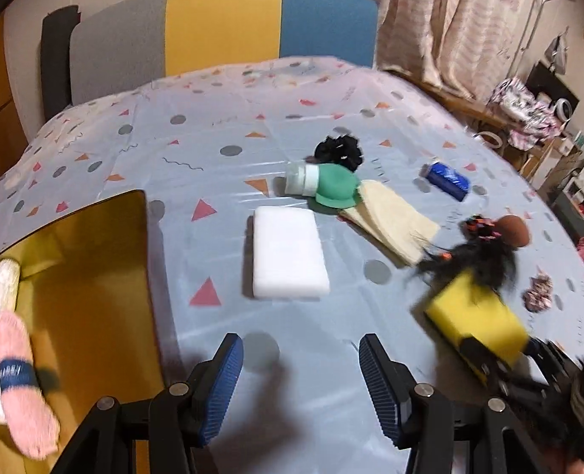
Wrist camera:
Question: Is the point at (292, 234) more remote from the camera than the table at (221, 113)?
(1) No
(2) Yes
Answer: 1

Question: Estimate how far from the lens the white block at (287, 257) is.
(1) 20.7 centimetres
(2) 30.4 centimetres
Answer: 1

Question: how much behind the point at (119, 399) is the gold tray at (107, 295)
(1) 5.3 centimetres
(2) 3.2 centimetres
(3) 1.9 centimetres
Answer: 1

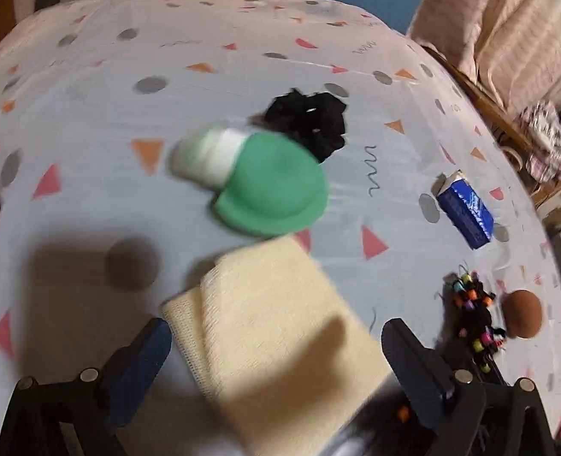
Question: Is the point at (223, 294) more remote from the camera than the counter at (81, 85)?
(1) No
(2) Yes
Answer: 1

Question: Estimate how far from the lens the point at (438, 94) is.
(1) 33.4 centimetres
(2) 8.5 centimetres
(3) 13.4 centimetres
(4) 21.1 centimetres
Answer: 1

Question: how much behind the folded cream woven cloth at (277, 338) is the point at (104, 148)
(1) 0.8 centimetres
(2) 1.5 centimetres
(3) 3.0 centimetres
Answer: 3

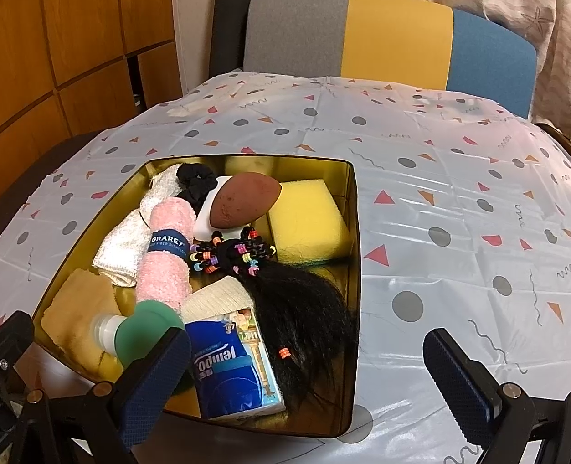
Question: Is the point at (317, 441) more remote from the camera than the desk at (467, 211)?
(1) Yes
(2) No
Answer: 2

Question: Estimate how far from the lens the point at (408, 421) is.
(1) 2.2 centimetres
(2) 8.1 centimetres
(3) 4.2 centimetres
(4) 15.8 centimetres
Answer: 4

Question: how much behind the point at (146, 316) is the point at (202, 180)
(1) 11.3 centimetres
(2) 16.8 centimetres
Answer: 1

